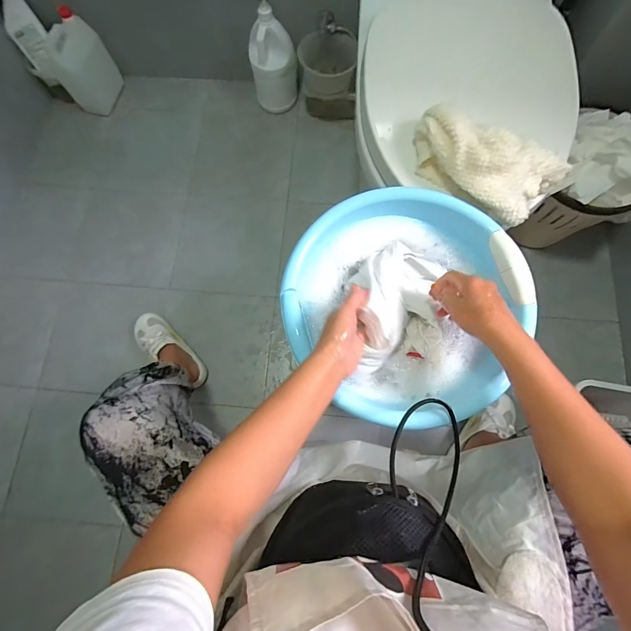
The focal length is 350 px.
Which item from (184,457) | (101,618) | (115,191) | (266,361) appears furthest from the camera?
(115,191)

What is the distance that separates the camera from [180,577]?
0.231 metres

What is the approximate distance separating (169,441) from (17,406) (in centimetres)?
71.7

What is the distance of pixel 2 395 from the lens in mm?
924

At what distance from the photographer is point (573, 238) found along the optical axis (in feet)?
3.067

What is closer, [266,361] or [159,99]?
[266,361]

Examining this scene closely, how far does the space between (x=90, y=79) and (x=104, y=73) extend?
0.058 metres

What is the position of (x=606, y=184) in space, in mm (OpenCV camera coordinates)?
(585, -262, 708)

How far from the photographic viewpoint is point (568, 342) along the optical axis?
90.1cm

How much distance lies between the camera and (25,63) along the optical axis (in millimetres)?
1049

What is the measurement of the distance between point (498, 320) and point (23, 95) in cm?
142.9

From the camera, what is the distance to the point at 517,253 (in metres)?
0.498

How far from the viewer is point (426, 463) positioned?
62.3cm

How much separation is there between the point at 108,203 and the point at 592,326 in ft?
4.632

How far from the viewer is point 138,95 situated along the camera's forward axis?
1.149 meters

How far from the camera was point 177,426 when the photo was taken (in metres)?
0.522

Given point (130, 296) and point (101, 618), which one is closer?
point (101, 618)

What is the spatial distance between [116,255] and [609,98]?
132.7cm

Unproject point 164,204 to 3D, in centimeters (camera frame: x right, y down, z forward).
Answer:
(-45.1, -33.0, 105.4)

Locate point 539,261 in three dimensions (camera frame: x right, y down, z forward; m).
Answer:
(0.597, -0.145, 0.943)

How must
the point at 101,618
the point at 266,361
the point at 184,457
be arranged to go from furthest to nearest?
the point at 266,361, the point at 184,457, the point at 101,618

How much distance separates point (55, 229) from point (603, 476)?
1.331m

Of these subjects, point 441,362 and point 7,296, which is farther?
point 7,296
